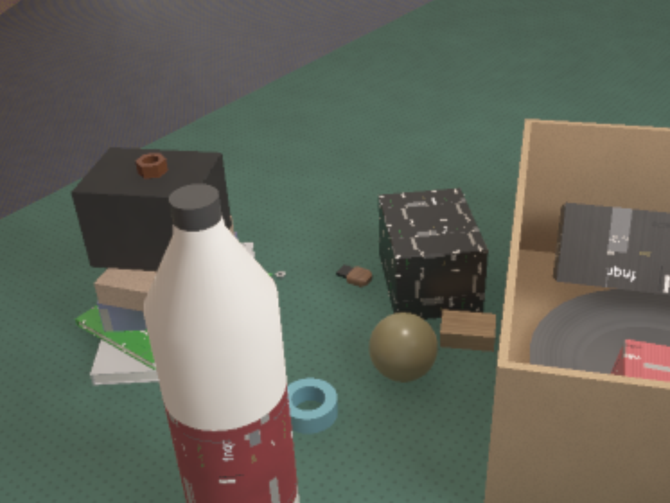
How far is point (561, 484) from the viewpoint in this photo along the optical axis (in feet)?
1.992

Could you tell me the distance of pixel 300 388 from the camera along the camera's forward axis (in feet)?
2.505

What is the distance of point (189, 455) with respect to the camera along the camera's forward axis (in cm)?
56.4

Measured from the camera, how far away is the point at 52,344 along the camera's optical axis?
0.861 m

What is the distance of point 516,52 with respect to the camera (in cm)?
148.9

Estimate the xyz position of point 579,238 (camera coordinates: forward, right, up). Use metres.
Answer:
(0.813, 0.247, 0.014)

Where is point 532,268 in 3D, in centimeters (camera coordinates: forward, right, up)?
(93.0, 22.8, -2.0)

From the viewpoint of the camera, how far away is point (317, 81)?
1.417m

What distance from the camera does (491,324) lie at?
826mm

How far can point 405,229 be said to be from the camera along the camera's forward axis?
86.0 centimetres

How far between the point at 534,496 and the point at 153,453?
13.20 inches

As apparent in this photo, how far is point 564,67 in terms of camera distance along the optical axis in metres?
1.423

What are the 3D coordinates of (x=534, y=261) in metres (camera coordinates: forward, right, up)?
(0.941, 0.233, -0.011)
